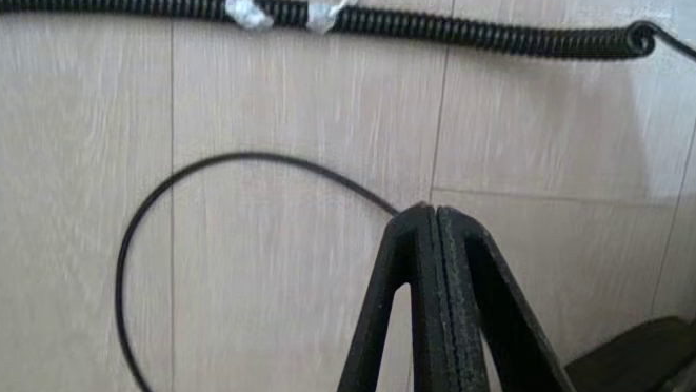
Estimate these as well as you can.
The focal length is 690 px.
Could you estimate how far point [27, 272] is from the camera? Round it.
Point [27, 272] sits about 24 in away.
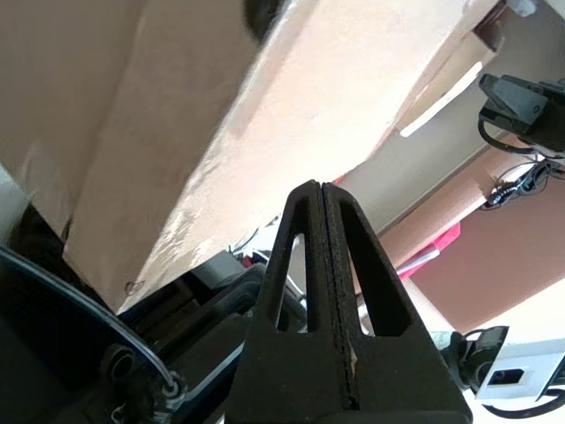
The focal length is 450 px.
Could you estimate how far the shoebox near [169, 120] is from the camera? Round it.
The shoebox near [169, 120] sits about 6 in away.
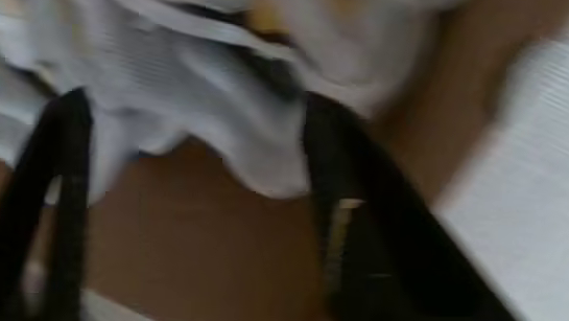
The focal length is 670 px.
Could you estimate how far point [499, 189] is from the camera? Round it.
Point [499, 189] sits about 14 in away.
